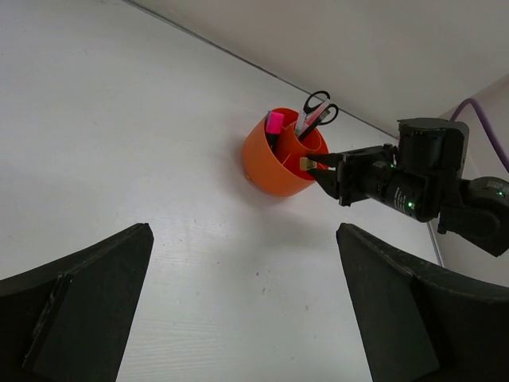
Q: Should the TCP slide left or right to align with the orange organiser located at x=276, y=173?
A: right
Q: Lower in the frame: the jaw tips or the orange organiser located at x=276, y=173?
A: the jaw tips
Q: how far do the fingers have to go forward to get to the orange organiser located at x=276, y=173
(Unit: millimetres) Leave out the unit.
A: 269
